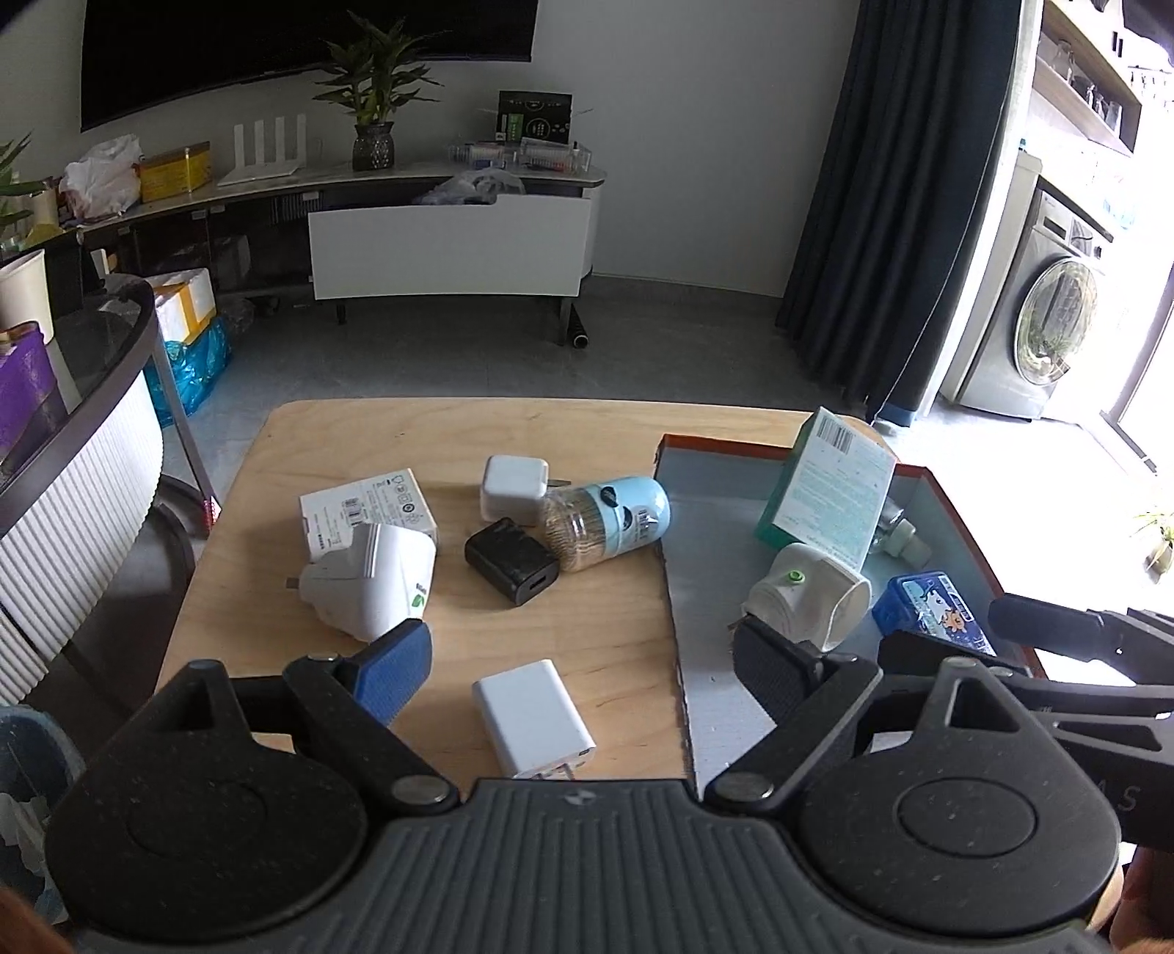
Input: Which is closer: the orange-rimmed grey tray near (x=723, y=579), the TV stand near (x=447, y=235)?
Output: The orange-rimmed grey tray
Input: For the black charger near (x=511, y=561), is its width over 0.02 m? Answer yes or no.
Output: Yes
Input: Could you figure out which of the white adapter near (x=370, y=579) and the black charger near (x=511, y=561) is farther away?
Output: The black charger
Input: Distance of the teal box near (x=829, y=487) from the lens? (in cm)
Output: 31.0 cm
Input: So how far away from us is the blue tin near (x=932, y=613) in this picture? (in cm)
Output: 27.0 cm
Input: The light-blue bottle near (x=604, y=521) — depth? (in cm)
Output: 29.1 cm
